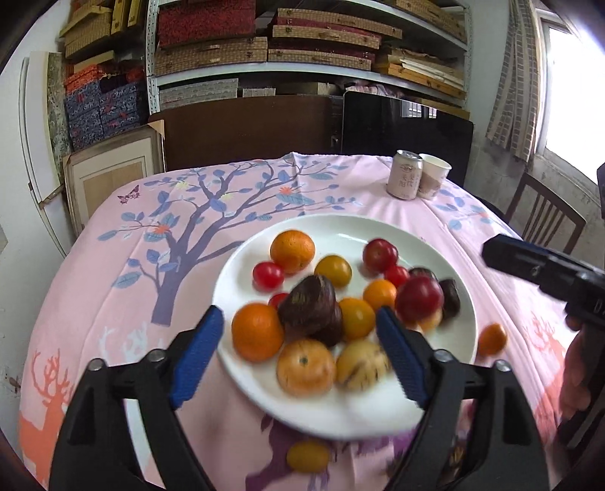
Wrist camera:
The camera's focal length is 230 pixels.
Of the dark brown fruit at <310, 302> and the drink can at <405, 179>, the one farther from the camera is the drink can.
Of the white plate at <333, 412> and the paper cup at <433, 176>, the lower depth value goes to the white plate.
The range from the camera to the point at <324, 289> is 16 centimeters.
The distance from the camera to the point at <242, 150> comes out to 102 centimeters.
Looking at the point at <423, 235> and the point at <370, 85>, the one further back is the point at <370, 85>.
